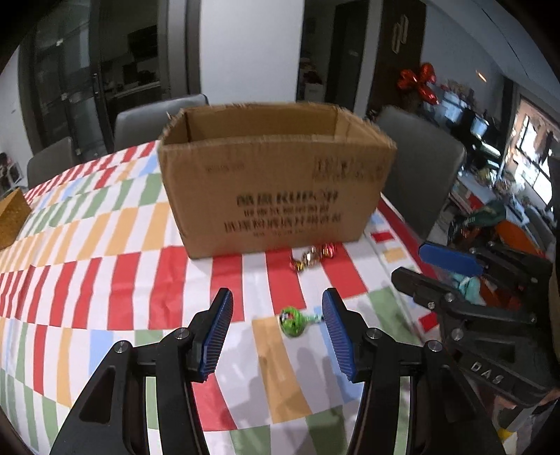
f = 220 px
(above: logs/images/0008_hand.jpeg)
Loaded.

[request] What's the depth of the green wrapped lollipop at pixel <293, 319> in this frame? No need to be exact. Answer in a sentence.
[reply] I'd say 19cm.
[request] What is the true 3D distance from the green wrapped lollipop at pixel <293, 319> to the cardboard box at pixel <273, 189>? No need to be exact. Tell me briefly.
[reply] Approximately 12cm.
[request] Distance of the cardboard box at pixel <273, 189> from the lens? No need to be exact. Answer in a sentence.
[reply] That's 20cm.
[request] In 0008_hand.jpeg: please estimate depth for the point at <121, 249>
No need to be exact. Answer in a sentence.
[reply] The depth is 26cm.
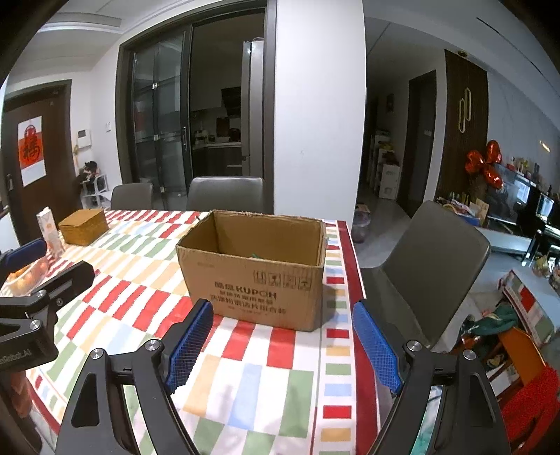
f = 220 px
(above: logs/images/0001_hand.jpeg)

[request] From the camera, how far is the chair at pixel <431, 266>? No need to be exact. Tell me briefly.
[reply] Somewhere near 60cm.
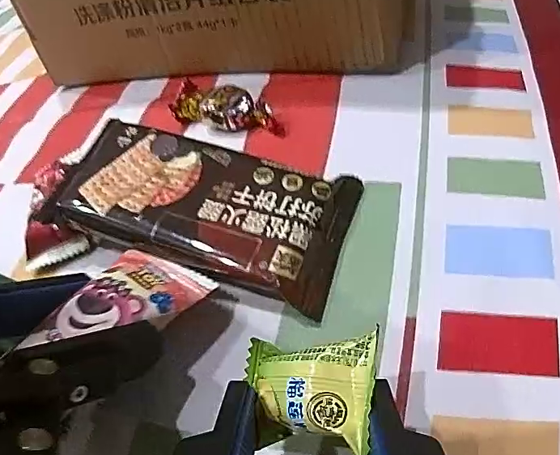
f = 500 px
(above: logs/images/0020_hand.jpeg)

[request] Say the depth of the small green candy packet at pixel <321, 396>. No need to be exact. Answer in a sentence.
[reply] I'd estimate 11cm.
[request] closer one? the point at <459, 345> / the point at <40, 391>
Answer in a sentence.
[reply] The point at <40, 391> is closer to the camera.
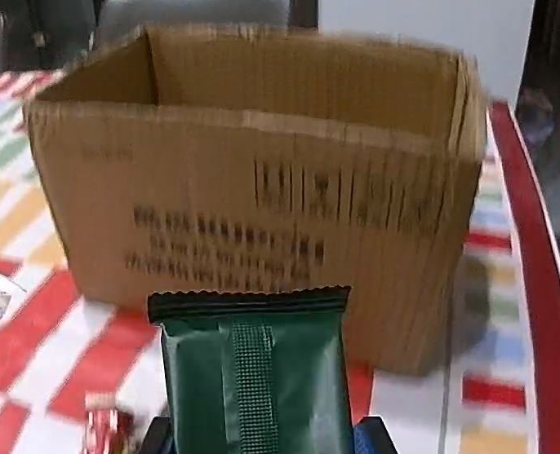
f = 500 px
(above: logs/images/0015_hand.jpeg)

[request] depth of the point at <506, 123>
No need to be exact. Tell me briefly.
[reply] Around 57cm.
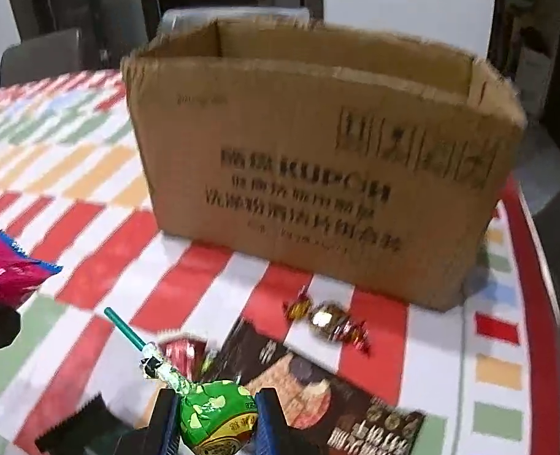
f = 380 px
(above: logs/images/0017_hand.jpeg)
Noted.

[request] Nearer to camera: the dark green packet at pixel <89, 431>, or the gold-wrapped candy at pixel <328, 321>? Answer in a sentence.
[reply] It looks like the dark green packet is nearer.
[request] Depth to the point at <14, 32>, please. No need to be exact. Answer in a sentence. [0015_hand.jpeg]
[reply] I'd say 176cm.
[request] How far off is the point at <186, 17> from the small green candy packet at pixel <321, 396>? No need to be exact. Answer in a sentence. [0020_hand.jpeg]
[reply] My estimate is 22cm.
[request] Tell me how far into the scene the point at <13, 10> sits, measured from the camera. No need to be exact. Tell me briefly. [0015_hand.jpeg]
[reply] Estimated at 169cm.
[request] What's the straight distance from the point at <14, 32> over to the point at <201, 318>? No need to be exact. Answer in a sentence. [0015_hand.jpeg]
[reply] The distance is about 213cm.
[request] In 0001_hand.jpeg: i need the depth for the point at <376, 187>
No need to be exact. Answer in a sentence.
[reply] I'd estimate 348cm.
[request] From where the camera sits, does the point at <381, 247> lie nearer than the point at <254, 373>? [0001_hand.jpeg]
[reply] nope
